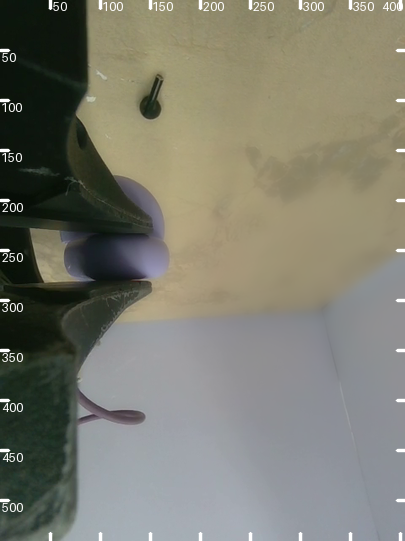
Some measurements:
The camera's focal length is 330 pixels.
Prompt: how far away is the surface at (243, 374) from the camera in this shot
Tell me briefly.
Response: I'd estimate 82.3 cm.

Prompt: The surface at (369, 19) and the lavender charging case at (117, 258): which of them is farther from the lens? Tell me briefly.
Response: I think the surface at (369, 19).

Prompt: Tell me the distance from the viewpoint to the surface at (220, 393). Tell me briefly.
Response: 80.0 cm or so.

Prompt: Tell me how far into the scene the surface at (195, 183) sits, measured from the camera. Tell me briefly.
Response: It's roughly 34.8 cm from the lens.

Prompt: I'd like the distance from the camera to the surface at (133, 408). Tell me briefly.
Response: Maybe 76.4 cm.

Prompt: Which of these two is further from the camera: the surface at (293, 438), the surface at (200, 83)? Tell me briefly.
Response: The surface at (293, 438) is further.

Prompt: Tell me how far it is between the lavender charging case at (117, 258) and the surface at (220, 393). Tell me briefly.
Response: ~73.6 cm

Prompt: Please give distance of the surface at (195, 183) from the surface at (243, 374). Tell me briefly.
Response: 59.9 cm or so.

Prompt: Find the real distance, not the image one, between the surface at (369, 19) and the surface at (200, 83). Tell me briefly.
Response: approx 11.6 cm

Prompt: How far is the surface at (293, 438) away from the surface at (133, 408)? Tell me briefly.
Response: The distance is about 38.7 cm.

